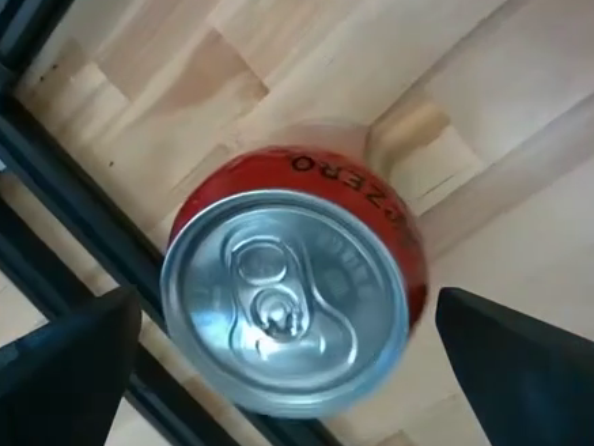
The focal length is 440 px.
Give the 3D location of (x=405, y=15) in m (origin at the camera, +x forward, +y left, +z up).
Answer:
(0.178, -0.042, 0.081)

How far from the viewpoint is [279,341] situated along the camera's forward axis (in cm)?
9.0

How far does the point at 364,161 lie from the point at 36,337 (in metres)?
0.154

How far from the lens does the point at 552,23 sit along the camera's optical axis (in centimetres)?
17.3

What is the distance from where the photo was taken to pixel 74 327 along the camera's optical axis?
0.076 m

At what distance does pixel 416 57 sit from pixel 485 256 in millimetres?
90

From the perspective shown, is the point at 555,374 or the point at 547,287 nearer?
the point at 555,374

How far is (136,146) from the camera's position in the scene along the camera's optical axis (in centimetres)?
21.0

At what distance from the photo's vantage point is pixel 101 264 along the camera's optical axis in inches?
8.39

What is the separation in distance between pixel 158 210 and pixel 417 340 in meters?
0.144

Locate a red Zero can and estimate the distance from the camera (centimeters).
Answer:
(286,306), 8.8 centimeters

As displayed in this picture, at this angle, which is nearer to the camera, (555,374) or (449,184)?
(555,374)

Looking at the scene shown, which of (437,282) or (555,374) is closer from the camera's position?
(555,374)

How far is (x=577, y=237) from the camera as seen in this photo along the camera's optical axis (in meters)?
0.195

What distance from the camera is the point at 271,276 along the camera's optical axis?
0.087m

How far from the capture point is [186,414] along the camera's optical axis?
24.3 centimetres

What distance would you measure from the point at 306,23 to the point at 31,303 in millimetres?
217

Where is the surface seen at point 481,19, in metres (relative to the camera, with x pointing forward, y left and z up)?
(0.175, -0.069, 0.077)
